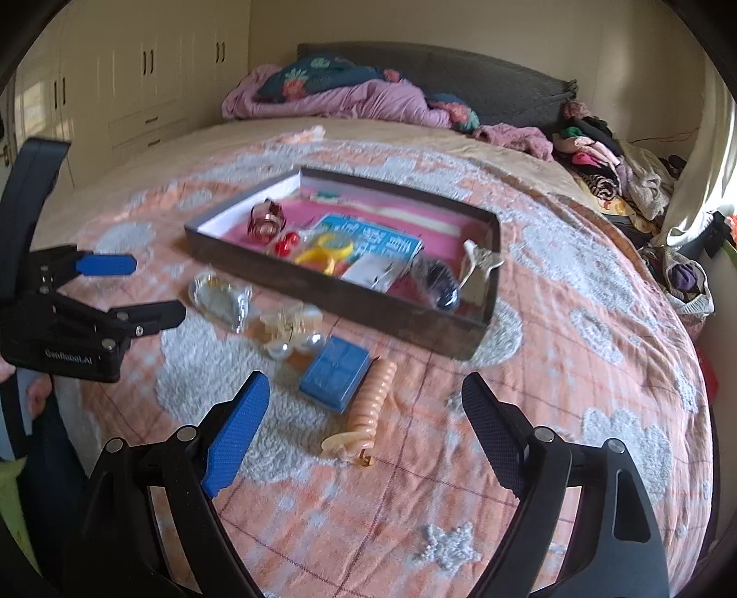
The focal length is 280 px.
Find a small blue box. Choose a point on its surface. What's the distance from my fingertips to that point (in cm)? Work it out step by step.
Where the fingertips would meet: pixel (368, 379), depth ~ 12.9 cm
Small blue box: pixel (331, 381), depth ~ 16.2 cm
Forward = object depth - fingertip depth = 16.2 - 12.9 = 3.3 cm
Right of the fingertips ~ -2.2 cm
Down from the fingertips ~ 1.0 cm
Total distance = sqrt(forward**2 + right**2 + down**2) = sqrt(3.3**2 + (-2.2)**2 + 1.0**2) = 4.1 cm
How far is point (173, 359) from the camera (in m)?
0.18
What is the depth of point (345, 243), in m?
0.28
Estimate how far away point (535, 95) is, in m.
1.25
